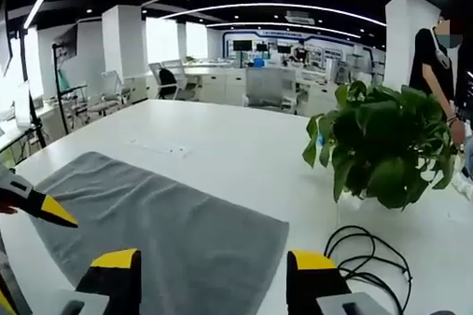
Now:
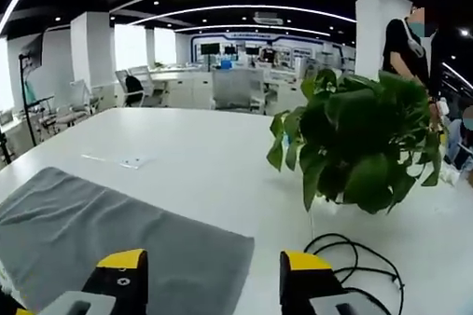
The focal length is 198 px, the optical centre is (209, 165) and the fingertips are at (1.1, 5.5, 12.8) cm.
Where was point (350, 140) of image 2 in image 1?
[374, 144]
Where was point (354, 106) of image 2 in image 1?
[379, 116]
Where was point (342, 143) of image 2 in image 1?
[368, 147]
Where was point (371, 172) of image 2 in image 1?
[390, 173]
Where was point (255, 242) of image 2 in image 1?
[290, 226]
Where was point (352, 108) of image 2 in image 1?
[378, 117]
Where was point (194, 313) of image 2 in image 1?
[237, 284]
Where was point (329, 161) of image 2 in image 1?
[356, 161]
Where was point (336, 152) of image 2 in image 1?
[362, 154]
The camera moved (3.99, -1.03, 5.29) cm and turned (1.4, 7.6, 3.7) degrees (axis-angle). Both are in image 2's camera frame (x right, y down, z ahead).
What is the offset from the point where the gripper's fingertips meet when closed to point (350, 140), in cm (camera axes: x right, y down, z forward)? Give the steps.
Same point in image 1: (374, 144)
Lens distortion: too large to triangulate
Estimated depth: about 21.8 cm
Right of the camera: about 19.2 cm
Down from the camera: about -3.5 cm
From the fingertips = (right, down, depth) - fingertips = (19.2, -3.5, 21.8) - (1.1, 5.5, 12.8) = (18.1, -9.0, 9.0) cm
Between the fingers? no
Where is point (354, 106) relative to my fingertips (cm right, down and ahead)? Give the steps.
Same point in image 1: (379, 116)
Lens distortion: too large to triangulate
Estimated depth: about 20.9 cm
Right of the camera: about 19.8 cm
Down from the camera: about -8.1 cm
From the fingertips = (right, down, depth) - fingertips = (19.8, -8.1, 20.9) - (1.1, 5.5, 12.8) = (18.7, -13.6, 8.1) cm
Between the fingers? no
